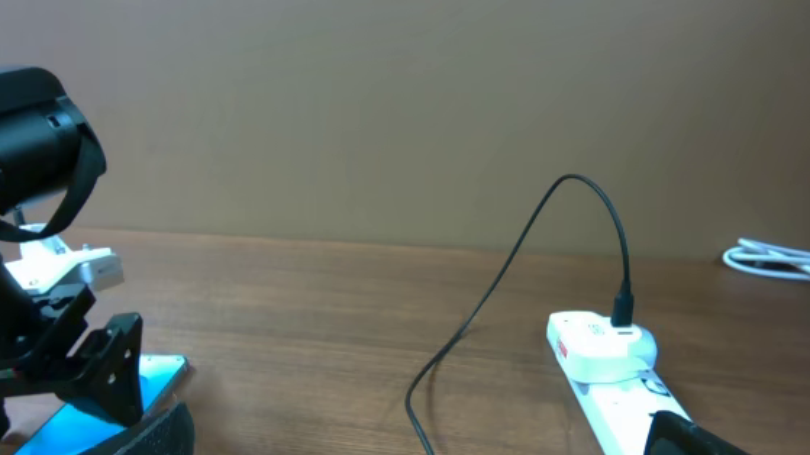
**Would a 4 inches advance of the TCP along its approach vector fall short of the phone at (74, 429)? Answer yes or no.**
yes

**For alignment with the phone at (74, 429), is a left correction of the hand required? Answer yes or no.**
yes

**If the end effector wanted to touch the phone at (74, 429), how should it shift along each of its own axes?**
9.7 inches to the left, 6.9 inches down, 7.0 inches forward

